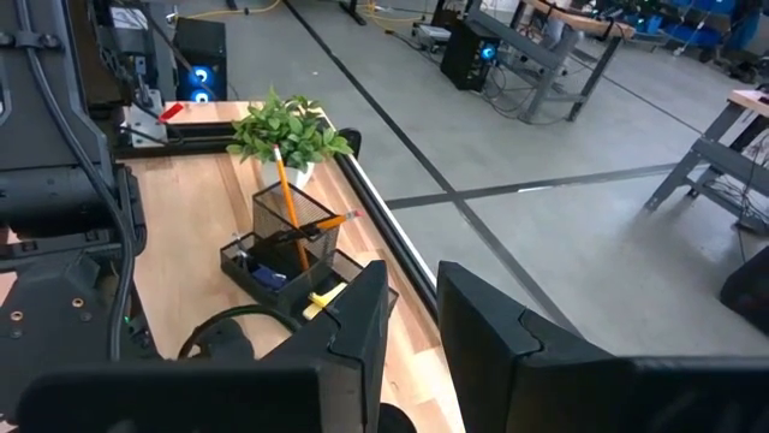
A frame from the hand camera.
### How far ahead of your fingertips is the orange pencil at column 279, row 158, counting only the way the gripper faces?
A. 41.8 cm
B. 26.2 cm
A

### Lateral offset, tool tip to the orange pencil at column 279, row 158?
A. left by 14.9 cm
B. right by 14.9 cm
A

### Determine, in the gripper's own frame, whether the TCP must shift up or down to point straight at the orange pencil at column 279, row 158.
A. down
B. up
A

